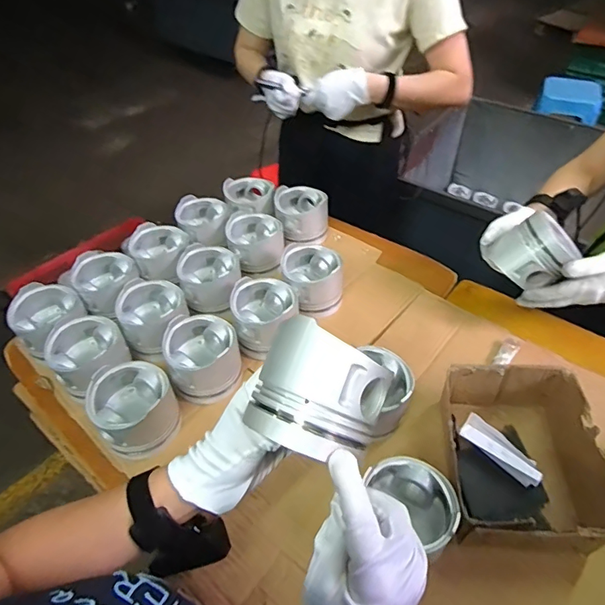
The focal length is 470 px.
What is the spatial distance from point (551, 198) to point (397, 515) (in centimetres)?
68.8

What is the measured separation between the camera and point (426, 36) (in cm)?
92.4

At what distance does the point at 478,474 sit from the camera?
592mm

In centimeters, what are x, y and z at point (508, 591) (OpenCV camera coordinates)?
(23.0, 32.4, 52.2)

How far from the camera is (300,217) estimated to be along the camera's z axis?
891 millimetres

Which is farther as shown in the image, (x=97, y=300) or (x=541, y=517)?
(x=97, y=300)

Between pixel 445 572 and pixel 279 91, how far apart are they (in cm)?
88.4

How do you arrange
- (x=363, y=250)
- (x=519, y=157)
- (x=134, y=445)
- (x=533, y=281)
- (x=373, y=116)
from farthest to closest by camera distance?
(x=519, y=157), (x=373, y=116), (x=363, y=250), (x=533, y=281), (x=134, y=445)

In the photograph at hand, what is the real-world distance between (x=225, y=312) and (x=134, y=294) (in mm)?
147

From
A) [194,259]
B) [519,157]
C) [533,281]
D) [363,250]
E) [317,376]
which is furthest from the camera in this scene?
[519,157]

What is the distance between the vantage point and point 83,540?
387 millimetres

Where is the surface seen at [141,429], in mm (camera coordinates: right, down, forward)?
(-213, 169, 619)

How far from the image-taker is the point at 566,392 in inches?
23.39

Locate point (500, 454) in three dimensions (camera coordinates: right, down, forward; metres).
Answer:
(0.237, 0.182, 0.558)

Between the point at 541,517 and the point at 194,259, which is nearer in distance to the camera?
the point at 541,517

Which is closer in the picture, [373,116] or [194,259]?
[194,259]

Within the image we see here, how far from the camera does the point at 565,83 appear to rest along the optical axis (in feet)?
7.214

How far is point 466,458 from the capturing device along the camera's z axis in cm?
60.4

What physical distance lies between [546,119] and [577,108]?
1.653 ft

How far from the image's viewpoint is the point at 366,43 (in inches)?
38.39

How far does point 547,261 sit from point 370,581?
533 millimetres

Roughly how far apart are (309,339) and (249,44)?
3.403 ft

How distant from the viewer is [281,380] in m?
0.370
